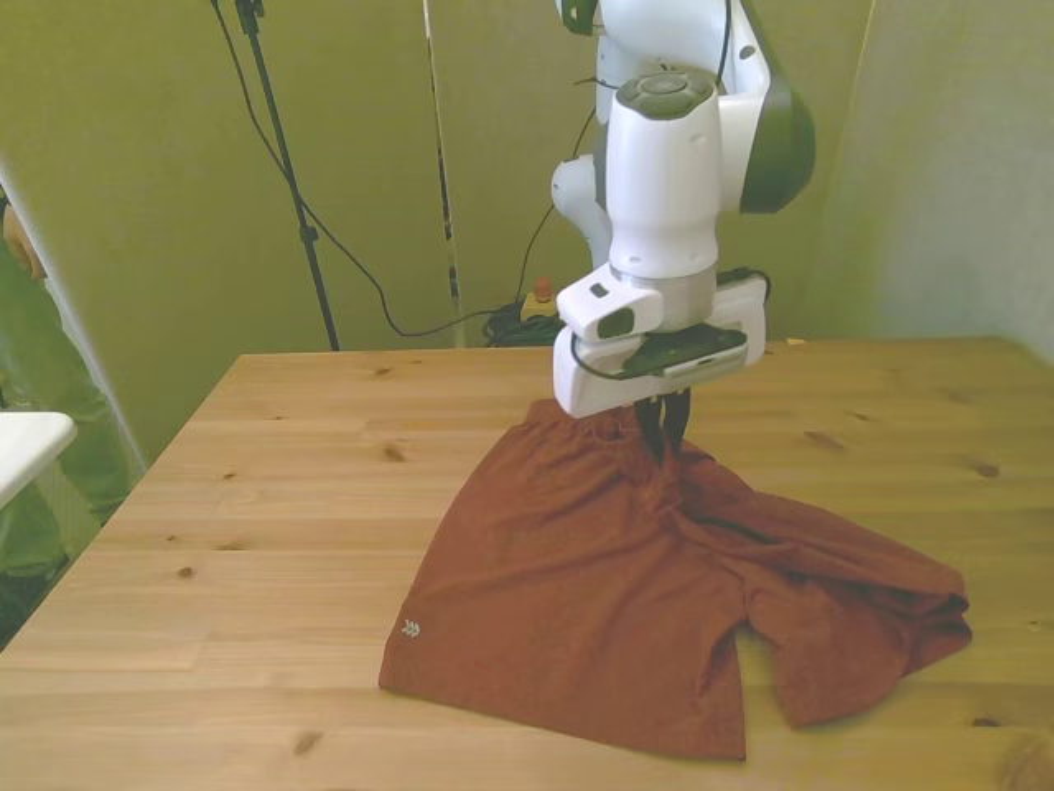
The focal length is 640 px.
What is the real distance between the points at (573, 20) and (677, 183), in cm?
47.9
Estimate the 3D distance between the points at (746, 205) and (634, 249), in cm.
12.5
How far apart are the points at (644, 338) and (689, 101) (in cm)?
18.4
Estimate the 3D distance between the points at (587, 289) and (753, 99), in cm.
19.9
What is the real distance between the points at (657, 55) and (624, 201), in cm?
28.5
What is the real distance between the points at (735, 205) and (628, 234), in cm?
12.2
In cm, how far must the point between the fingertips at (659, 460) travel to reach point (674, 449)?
2.5
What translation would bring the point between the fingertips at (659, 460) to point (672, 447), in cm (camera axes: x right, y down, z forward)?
0.9, -1.5, -2.0
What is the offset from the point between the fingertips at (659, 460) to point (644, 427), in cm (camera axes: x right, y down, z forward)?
-2.2, -3.5, -3.7
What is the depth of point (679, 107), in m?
0.429
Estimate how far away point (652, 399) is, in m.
0.586
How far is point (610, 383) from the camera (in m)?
0.550
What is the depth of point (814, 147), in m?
0.513
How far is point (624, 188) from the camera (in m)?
0.461
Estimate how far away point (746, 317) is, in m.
0.562
